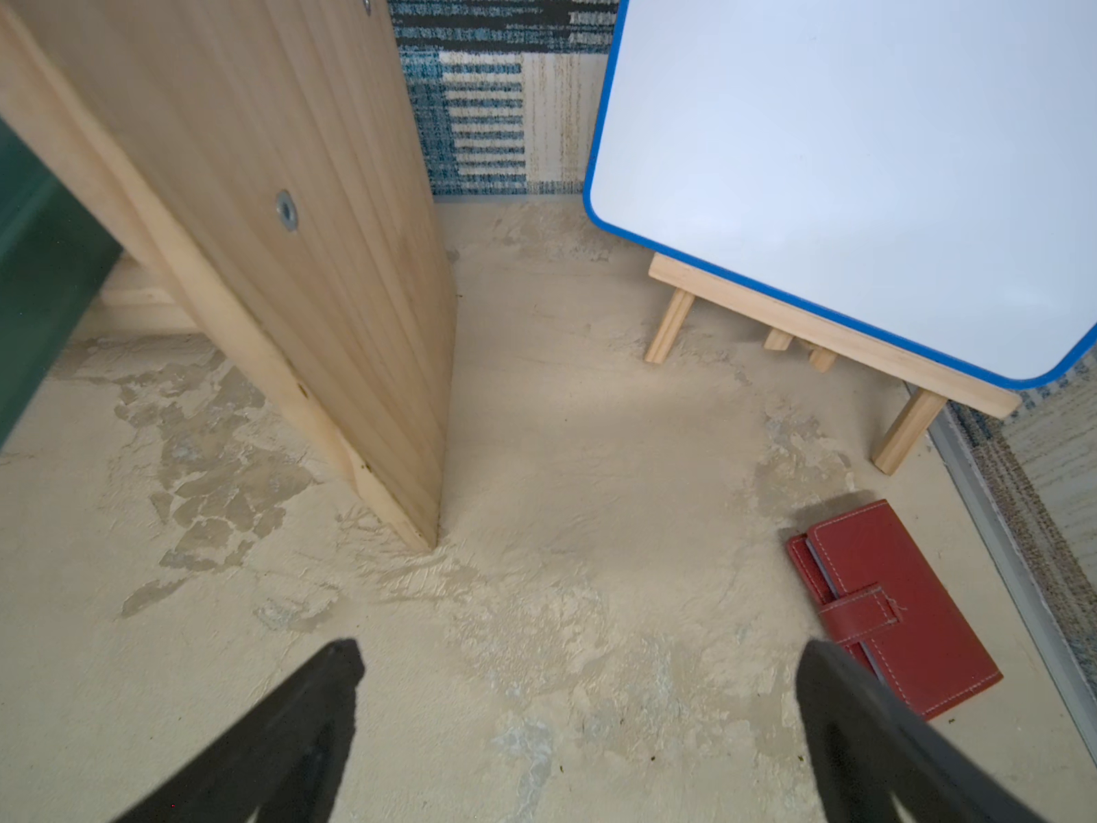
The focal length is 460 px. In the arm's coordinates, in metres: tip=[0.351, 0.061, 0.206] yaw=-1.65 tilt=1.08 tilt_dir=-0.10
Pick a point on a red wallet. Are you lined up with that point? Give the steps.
Red wallet: pixel (904, 605)
Where the gripper would land if lowered straight down: (563, 723)
Error right in the picture ≈ 0.200 m
Error up in the picture ≈ 0.056 m
Picture right, in the arm's axes = (cos(yaw), sin(yaw)) = (cos(-1.65), sin(-1.65)) = (-0.079, -0.997)
Picture up, in the arm's axes = (-sin(yaw), cos(yaw)) = (0.997, -0.079)
Move = error right * picture right + error up * picture up = 0.200 * (-0.079, -0.997) + 0.056 * (0.997, -0.079) = (0.040, -0.204) m
New position = tip + move = (0.351, 0.061) + (0.040, -0.204) = (0.391, -0.143) m
Length of the move = sqrt(0.040^2 + (-0.204)^2) = 0.208 m
Lined up (within 0.02 m)? 0.208 >= 0.02, so no
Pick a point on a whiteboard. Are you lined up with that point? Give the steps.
Whiteboard: pixel (928, 180)
Where the gripper would land if lowered straight down: (563, 723)
Error right in the picture ≈ 0.181 m
Error up in the picture ≈ 0.218 m
Picture right, in the arm's axes = (cos(yaw), sin(yaw)) = (cos(-1.65), sin(-1.65)) = (-0.079, -0.997)
Picture up, in the arm's axes = (-sin(yaw), cos(yaw)) = (0.997, -0.079)
Move = error right * picture right + error up * picture up = 0.181 * (-0.079, -0.997) + 0.218 * (0.997, -0.079) = (0.203, -0.198) m
New position = tip + move = (0.351, 0.061) + (0.203, -0.198) = (0.554, -0.137) m
Length of the move = sqrt(0.203^2 + (-0.198)^2) = 0.284 m
Lined up (within 0.02 m)? 0.284 >= 0.02, so no
